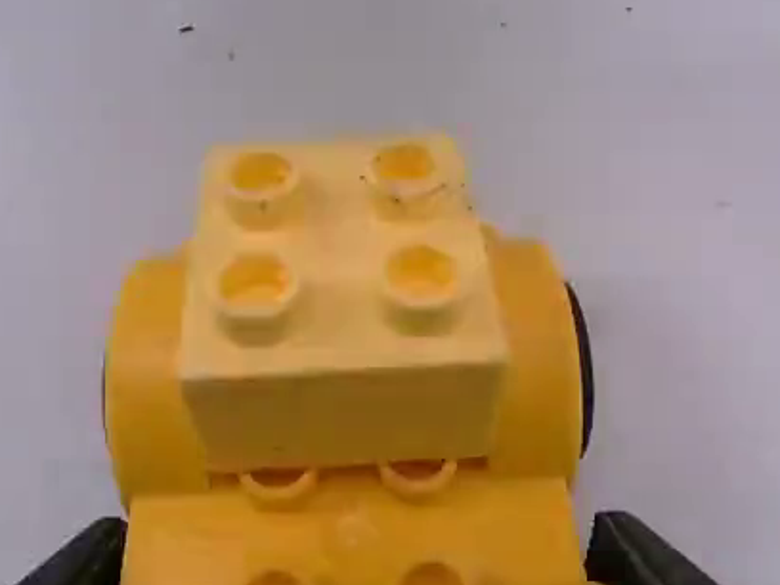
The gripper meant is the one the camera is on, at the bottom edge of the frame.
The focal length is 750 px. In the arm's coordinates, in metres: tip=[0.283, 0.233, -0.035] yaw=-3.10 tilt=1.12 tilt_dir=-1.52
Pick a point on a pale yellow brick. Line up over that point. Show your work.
Pale yellow brick: pixel (341, 236)
Going straight down, the gripper lands at: (372, 559)
Offset right in the picture ≈ -0.003 m
Offset up in the picture ≈ 0.025 m
Picture right, in the arm's axes = (cos(yaw), sin(yaw)) = (cos(-3.10), sin(-3.10)) = (-0.999, -0.042)
Picture up, in the arm's axes = (-sin(yaw), cos(yaw)) = (0.042, -0.999)
Move = offset right × picture right + offset up × picture up = -0.003 × (-0.999, -0.042) + 0.025 × (0.042, -0.999) = (0.004, -0.025) m
Target = tip + move = (0.283, 0.233) + (0.004, -0.025) = (0.287, 0.208) m
Distance to move = √(0.004² + (-0.025)²) = 0.025 m
Already lined up (within 0.02 m)? 0.025 ≥ 0.02, so no
